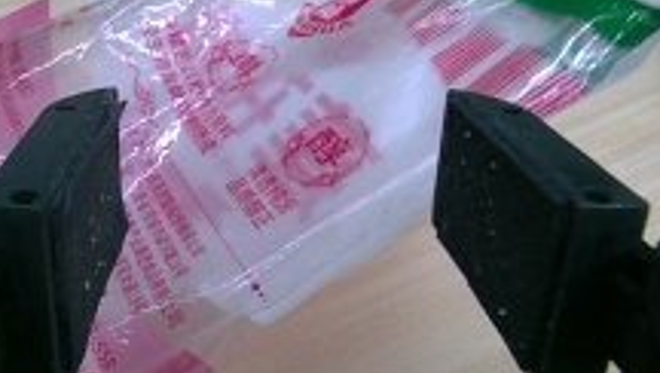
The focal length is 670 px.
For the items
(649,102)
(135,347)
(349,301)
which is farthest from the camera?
(649,102)

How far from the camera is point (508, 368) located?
19.3 cm

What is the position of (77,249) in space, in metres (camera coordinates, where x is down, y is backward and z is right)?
(0.008, -0.079, -0.031)

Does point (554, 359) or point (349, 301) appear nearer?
point (554, 359)

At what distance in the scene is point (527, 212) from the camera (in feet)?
0.28

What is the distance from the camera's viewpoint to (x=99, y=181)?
3.53 inches

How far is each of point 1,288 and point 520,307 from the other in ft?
0.21

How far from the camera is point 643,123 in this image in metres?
0.26

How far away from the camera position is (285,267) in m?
0.14

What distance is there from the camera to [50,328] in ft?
0.25

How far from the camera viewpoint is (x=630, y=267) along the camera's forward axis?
3.25 inches

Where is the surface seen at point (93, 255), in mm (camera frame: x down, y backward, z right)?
(9, -86, -32)

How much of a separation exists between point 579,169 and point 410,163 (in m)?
0.06

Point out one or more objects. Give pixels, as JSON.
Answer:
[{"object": "bag", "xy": [203, 126]}]

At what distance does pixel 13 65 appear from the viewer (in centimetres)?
17.0

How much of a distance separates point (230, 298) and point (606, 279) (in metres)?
0.08

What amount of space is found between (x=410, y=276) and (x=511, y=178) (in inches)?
4.74

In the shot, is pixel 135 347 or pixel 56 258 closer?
pixel 56 258
